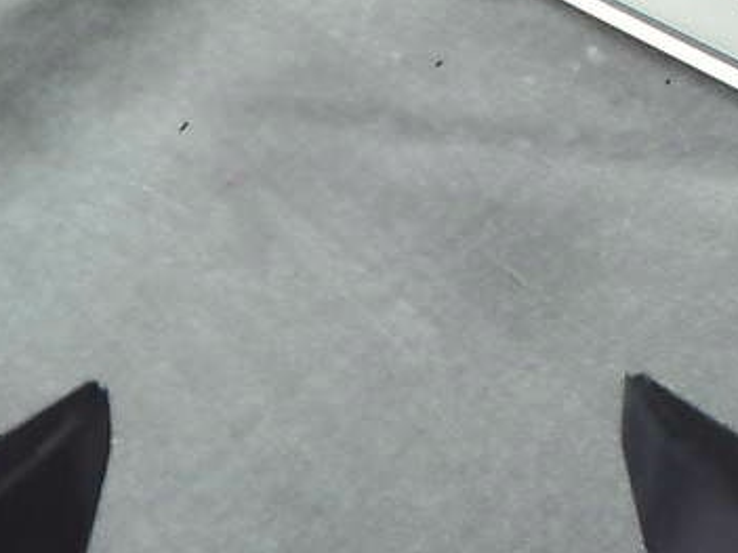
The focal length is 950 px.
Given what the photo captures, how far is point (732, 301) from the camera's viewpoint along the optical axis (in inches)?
13.54

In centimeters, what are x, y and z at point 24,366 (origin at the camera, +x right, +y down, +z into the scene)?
(-14.2, 3.7, 39.5)

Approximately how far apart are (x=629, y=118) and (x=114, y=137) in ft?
0.770

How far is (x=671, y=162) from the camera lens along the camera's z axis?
1.227 feet

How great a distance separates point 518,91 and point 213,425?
7.43 inches

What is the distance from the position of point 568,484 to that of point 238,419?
0.403ft

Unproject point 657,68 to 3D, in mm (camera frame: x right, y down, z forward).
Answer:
(122, -88, 396)

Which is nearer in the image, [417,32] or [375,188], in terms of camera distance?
[375,188]

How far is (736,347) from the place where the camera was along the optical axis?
0.336m

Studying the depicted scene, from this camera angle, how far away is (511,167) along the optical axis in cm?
38.9

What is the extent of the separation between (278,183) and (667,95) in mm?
168

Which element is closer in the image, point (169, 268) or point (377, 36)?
point (169, 268)

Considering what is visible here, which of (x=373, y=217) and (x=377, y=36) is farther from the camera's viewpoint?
(x=377, y=36)

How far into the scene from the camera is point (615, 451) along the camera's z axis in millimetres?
329

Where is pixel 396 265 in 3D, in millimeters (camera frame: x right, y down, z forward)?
(11, -4, 379)

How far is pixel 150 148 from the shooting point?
43.5cm

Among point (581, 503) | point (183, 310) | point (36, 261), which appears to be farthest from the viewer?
point (36, 261)

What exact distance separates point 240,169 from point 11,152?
121 mm

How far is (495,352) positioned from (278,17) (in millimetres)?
207

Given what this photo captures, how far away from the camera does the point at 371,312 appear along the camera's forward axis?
373 millimetres

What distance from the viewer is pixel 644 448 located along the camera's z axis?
11.4cm

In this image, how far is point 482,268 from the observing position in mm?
371

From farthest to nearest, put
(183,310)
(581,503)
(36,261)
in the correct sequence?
(36,261), (183,310), (581,503)
